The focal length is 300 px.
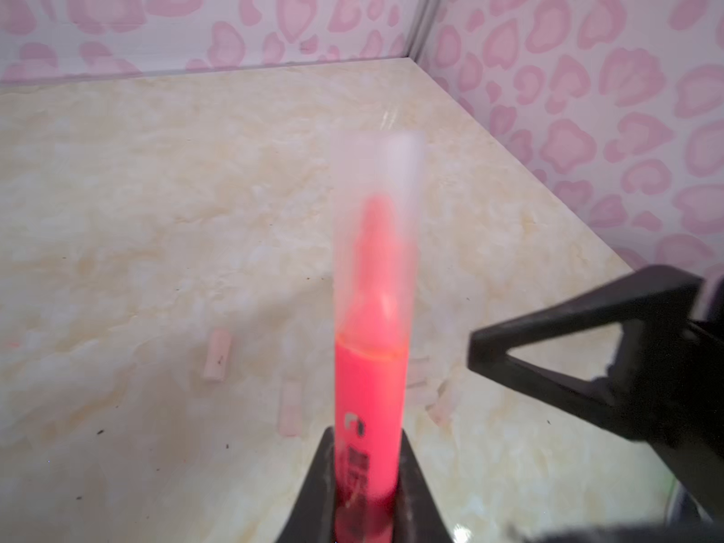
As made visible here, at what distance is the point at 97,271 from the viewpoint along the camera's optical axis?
9.99 inches

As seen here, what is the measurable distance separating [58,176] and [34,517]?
0.263 m

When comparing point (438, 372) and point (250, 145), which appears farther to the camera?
point (250, 145)

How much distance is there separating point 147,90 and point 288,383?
0.383 meters

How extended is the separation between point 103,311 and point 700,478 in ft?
1.150

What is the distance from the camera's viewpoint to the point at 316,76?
506 millimetres

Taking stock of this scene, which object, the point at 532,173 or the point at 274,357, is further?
the point at 532,173

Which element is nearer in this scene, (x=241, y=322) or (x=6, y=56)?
(x=241, y=322)

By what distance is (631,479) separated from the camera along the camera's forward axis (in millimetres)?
298

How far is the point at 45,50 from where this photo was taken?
0.345 m

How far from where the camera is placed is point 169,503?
0.641 feet

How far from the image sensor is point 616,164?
0.506 metres

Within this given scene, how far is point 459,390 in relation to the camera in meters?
0.293

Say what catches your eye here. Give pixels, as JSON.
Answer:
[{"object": "clear pen cap", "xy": [378, 211]}]

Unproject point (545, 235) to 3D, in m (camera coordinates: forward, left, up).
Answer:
(0.464, -0.279, 0.051)

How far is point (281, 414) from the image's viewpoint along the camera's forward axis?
240 mm

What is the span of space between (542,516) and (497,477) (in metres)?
0.046

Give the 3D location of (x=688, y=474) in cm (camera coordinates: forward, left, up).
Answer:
(10.8, -11.6, -6.8)
